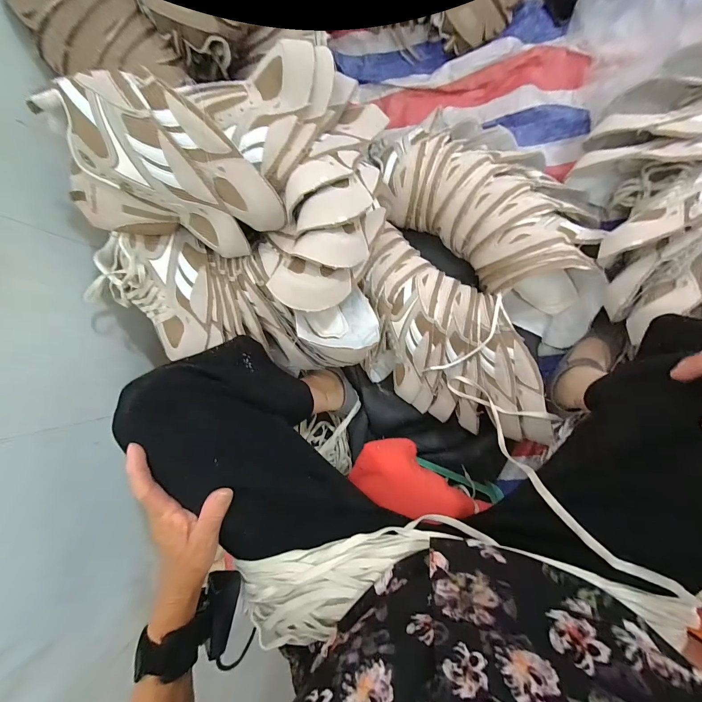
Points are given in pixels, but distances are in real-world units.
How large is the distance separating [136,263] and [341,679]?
20.42 inches

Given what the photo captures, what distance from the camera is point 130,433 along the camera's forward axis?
281 mm

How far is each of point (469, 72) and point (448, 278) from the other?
1.366 feet

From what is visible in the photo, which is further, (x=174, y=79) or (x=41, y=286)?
(x=41, y=286)

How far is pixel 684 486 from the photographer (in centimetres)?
28.9

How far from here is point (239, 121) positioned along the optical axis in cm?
41.7

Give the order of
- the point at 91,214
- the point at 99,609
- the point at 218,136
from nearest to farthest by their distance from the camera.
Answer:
the point at 218,136 → the point at 91,214 → the point at 99,609

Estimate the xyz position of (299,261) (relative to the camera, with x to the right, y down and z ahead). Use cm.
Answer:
(-6.8, -11.9, 42.9)

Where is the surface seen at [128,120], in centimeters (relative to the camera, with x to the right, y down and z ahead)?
(-24.8, -25.6, 35.9)

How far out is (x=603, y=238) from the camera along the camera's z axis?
488 millimetres

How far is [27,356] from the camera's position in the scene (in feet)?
1.675

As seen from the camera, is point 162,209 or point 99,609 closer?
point 162,209

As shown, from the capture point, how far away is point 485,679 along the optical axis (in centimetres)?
17.8

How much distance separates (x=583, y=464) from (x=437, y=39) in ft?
2.594

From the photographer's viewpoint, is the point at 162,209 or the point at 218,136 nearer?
the point at 218,136

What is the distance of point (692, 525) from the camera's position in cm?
27.9

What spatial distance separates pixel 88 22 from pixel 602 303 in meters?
0.830

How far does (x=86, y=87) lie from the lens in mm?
348

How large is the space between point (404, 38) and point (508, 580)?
2.936ft

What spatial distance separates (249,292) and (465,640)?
47.1 centimetres

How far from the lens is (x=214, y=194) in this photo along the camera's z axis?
41.2 centimetres

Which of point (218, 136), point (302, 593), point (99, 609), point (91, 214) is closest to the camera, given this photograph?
point (302, 593)

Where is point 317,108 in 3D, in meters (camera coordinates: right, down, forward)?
(-0.045, -0.328, 0.435)
